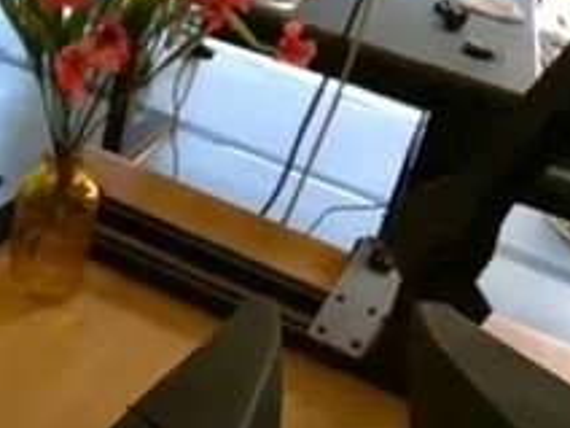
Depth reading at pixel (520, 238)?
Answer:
~2.85 m
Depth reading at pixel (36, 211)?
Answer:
~0.70 m
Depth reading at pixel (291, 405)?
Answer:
~0.69 m
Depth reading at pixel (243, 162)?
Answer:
~2.75 m
